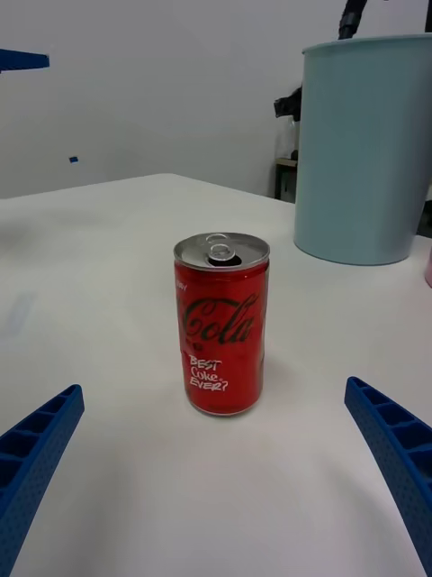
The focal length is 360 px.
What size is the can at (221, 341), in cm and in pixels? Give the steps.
True size ≈ 10.8 cm
Edges: (221, 233), (221, 415)
Apparent size = 415 - 233 = 182 px
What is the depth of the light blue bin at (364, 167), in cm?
34.7
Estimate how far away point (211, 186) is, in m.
0.793
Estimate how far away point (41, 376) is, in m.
0.254
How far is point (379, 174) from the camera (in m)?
0.360
